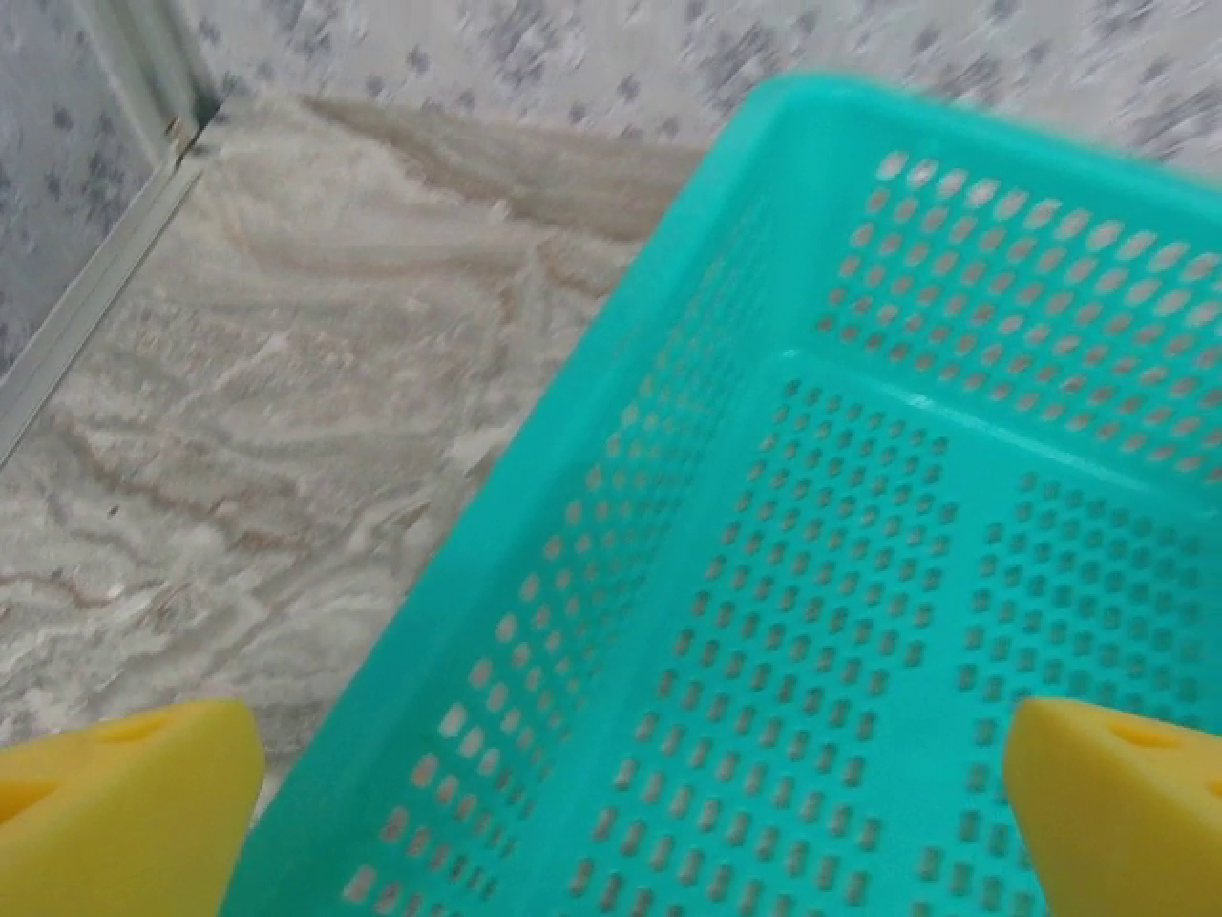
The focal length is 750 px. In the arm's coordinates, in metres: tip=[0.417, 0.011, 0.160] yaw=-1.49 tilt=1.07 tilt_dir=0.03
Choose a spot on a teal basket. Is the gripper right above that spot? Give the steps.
Teal basket: pixel (863, 478)
Spot straight below the gripper: (588, 878)
Gap right in the image ≈ 0.101 m
Gap up in the image ≈ 0.136 m
Image right, in the arm's axes = (cos(yaw), sin(yaw)) = (cos(-1.49), sin(-1.49)) = (0.081, -0.997)
Image up, in the arm's axes = (-sin(yaw), cos(yaw)) = (0.997, 0.081)
Move = gap right × image right + gap up × image up = 0.101 × (0.081, -0.997) + 0.136 × (0.997, 0.081) = (0.144, -0.090) m
New position = tip + move = (0.417, 0.011) + (0.144, -0.090) = (0.561, -0.079) m
Length of the move = √(0.144² + (-0.090)²) = 0.170 m
Lined up (within 0.02 m)? 0.170 ≥ 0.02, so no
